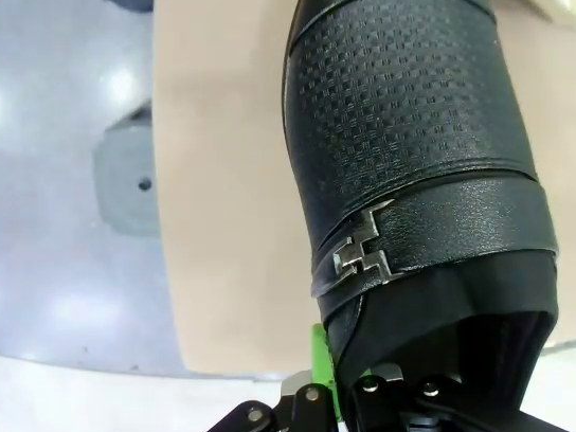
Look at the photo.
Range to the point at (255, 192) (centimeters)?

37.1 centimeters

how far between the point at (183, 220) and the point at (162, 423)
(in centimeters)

159.2 centimeters

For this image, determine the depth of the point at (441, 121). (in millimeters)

108 millimeters

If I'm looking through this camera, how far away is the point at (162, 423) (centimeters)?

155.1 centimeters

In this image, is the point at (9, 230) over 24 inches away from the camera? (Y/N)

Y

